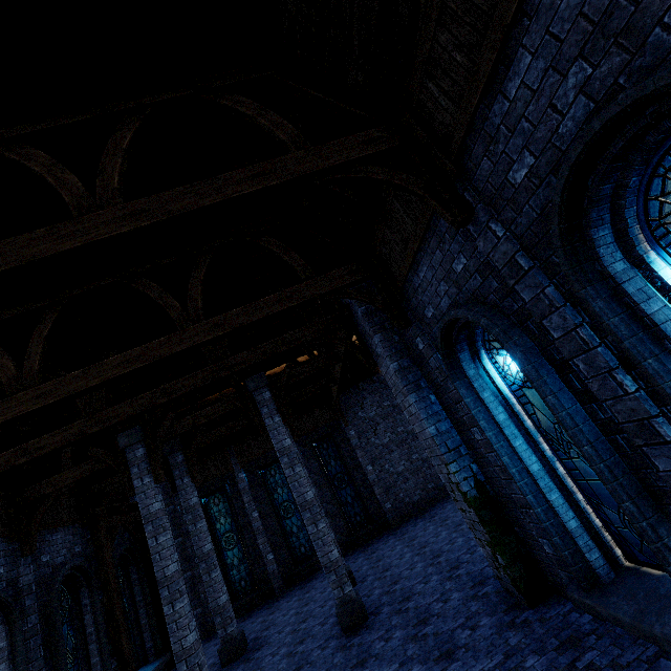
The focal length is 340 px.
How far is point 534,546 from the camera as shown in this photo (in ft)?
19.4

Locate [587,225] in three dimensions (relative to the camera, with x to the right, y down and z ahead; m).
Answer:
(2.13, -0.92, 2.83)

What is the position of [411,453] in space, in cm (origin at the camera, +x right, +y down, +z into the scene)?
(402, 623, 1773)

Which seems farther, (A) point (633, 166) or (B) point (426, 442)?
(B) point (426, 442)

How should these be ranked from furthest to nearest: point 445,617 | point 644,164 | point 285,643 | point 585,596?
point 285,643 > point 445,617 > point 585,596 > point 644,164

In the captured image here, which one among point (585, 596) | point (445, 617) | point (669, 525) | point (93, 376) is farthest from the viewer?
point (445, 617)

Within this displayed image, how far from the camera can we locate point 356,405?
18625mm

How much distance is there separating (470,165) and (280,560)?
58.5 feet

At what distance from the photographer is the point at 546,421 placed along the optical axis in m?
4.93

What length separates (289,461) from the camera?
10016 millimetres

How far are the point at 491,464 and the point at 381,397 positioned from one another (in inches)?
501

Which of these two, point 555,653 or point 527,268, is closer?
point 527,268

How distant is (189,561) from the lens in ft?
50.8

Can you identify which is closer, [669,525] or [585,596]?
[669,525]

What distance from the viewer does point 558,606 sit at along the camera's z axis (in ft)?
18.3

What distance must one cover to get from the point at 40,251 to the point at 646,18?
17.3ft

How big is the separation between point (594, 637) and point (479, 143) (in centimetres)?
664

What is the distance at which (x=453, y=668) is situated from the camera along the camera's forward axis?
544cm

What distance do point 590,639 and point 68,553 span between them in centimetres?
1371

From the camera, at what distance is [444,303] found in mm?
5457

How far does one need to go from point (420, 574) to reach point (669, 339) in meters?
9.75

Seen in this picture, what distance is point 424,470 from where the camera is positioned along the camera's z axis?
57.2 ft

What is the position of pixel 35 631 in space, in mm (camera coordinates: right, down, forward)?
(-7645, 7538, 8539)
